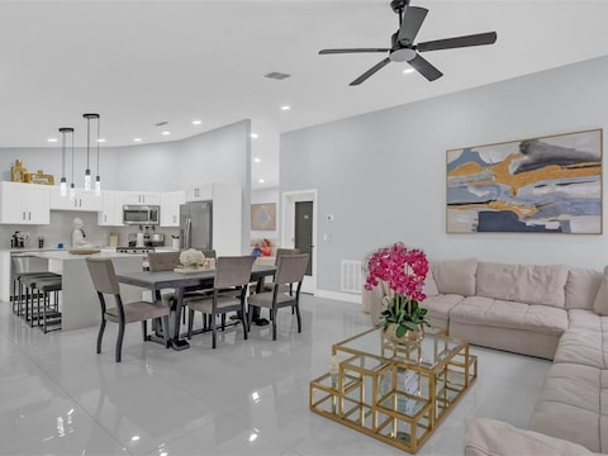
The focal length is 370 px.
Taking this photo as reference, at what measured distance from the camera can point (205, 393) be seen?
9.37 feet

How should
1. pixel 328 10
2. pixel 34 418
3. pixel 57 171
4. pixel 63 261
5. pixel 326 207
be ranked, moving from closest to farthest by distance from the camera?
pixel 34 418 → pixel 328 10 → pixel 63 261 → pixel 326 207 → pixel 57 171

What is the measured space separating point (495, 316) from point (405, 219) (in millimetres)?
2156

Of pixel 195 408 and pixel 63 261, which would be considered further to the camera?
pixel 63 261

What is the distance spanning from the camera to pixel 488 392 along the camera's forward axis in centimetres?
271

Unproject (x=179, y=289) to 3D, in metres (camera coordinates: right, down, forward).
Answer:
(-1.24, 0.62, 3.89)

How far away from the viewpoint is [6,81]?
4586mm

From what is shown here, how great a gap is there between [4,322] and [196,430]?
4.38m

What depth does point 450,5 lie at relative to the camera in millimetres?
2918

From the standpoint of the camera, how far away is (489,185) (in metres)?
4.53

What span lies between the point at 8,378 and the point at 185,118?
418 cm

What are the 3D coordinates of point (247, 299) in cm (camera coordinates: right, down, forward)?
(-64, 84, 445)

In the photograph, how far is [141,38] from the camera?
3.58 m

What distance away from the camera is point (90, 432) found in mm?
2369

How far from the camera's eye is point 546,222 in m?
4.08

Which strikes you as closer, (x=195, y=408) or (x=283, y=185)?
(x=195, y=408)

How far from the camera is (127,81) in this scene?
460 cm

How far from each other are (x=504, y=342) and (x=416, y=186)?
98.7 inches

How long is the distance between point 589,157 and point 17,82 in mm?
6523

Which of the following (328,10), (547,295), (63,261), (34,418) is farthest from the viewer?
(63,261)

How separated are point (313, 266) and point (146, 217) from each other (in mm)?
3431

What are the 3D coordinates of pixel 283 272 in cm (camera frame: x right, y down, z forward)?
(-22, 50, 420)

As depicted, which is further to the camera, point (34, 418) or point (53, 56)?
point (53, 56)
